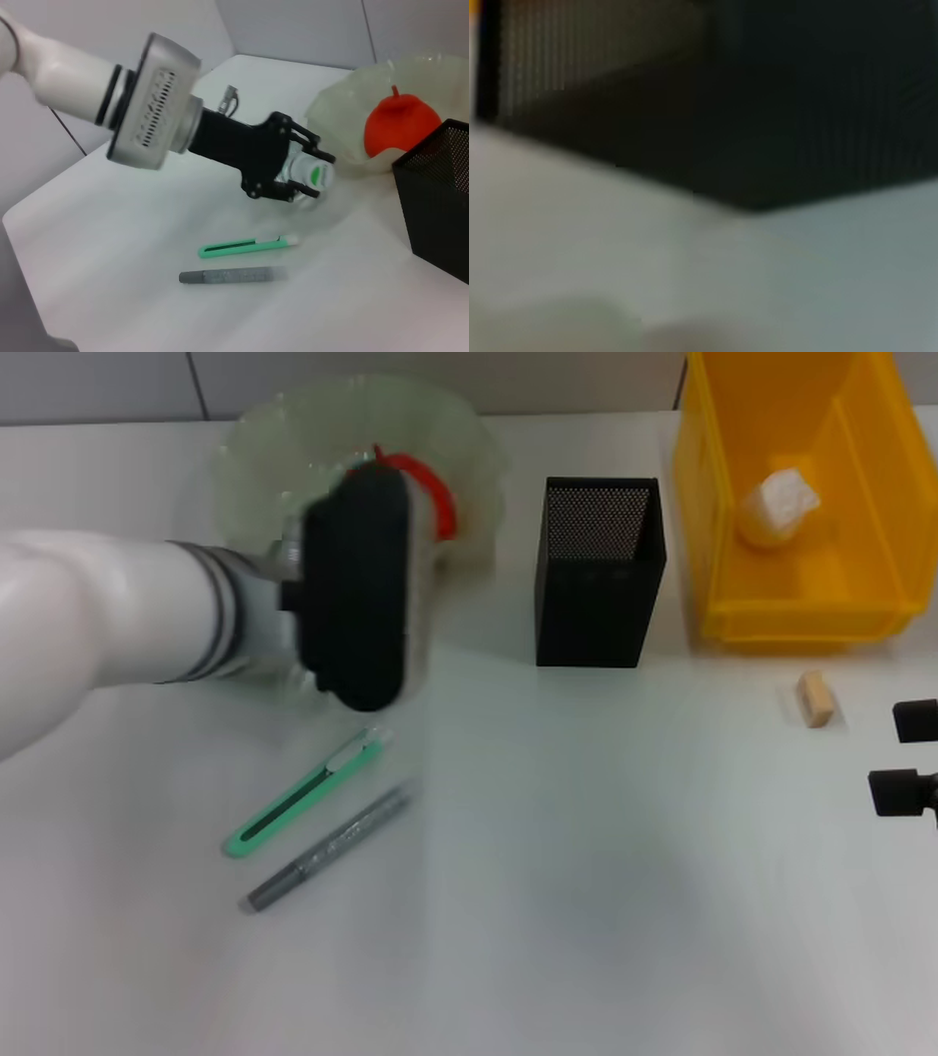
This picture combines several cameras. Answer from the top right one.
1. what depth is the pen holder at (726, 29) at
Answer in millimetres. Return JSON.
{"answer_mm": 187}
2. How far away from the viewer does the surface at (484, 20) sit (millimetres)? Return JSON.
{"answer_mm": 225}
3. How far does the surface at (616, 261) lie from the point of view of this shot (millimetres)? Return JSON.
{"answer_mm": 325}
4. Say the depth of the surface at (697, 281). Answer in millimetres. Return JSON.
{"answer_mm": 302}
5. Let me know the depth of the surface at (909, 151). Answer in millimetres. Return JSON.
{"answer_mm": 240}
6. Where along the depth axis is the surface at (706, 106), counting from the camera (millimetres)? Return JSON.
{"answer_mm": 204}
